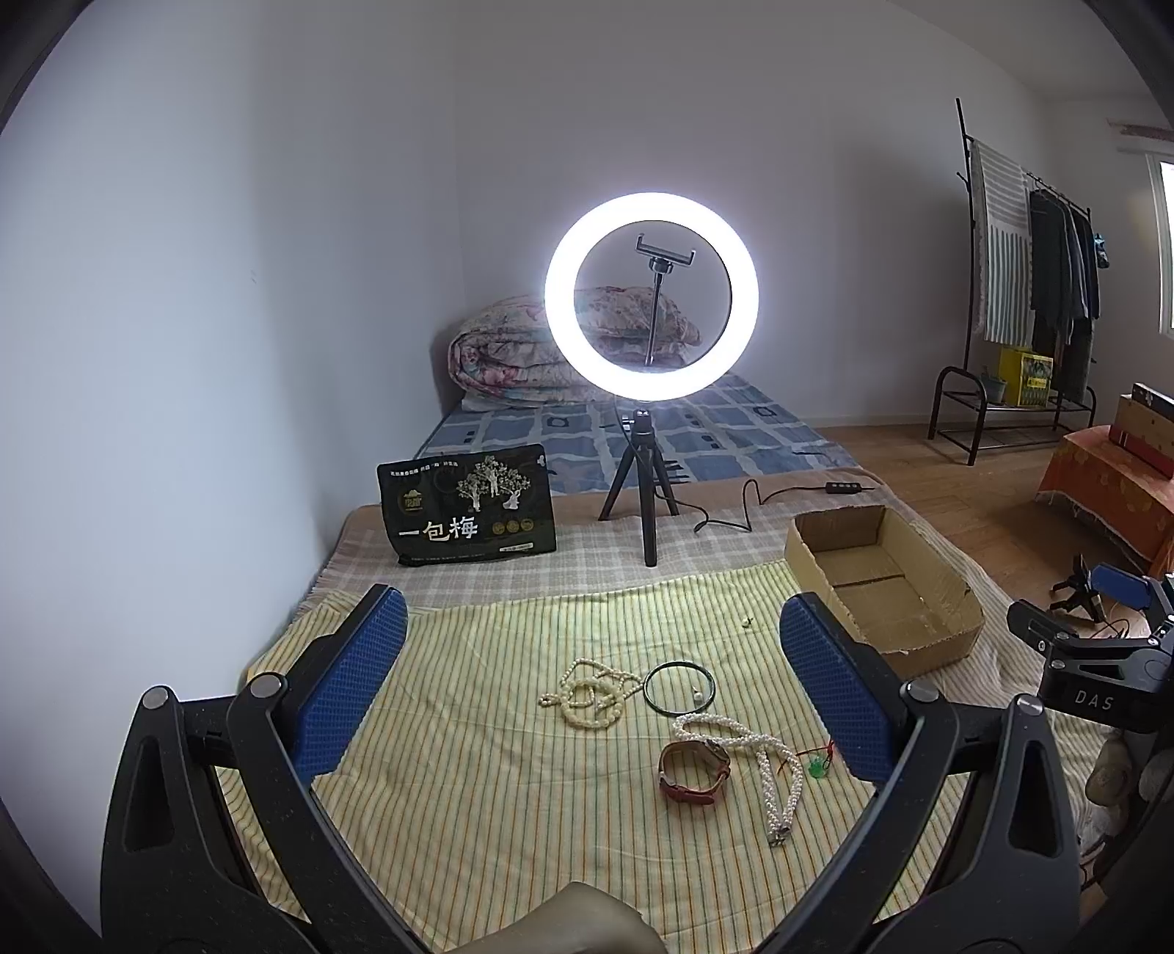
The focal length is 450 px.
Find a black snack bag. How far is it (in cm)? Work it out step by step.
Position in the image: (467, 507)
Opposite edges: (460, 453), (472, 561)
Size in the image = √((472 - 460)² + (561 - 453)²) = 109 px
Real size ≈ 15.0 cm
Depth = focal length · real size / size in the image = 450 · 15.0 / 109 = 61.9 cm
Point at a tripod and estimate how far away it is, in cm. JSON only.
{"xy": [650, 470], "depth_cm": 60.2}
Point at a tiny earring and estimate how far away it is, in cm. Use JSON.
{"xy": [747, 622], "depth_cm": 46.3}
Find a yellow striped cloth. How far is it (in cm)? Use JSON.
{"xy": [478, 771], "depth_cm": 31.3}
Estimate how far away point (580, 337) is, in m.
0.53
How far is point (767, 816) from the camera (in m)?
0.25
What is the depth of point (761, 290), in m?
1.69
